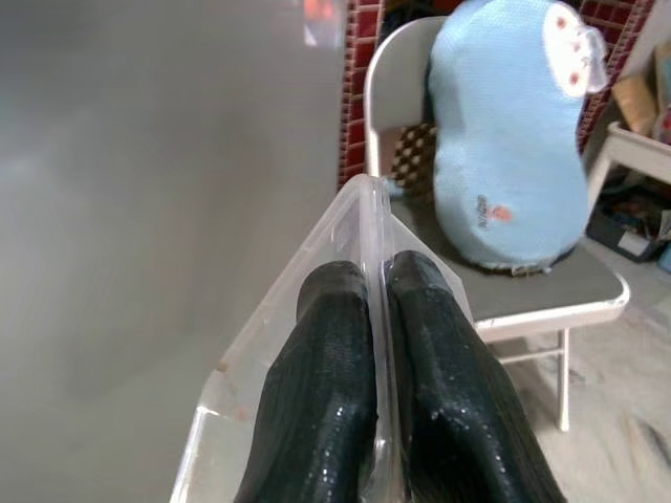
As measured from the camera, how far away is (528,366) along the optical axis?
1.08 meters

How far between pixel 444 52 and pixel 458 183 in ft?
0.70

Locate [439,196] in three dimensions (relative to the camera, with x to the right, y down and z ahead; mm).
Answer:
(178, -86, 716)

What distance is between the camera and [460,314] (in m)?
0.07

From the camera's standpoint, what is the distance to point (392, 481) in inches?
2.64

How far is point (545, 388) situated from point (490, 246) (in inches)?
21.56

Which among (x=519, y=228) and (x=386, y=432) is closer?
(x=386, y=432)

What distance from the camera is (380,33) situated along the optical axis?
0.73 meters

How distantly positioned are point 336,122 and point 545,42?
38.1 centimetres

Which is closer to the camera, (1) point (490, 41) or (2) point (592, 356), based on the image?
(1) point (490, 41)

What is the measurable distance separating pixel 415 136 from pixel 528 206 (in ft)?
0.77

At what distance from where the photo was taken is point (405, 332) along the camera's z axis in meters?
0.07

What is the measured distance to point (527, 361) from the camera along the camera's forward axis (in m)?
1.09

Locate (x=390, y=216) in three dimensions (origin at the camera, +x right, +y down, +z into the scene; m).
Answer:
(0.016, -0.009, 0.117)

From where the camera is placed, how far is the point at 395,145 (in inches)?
30.78

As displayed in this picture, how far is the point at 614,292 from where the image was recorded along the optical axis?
28.51 inches

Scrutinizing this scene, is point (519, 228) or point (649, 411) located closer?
point (519, 228)
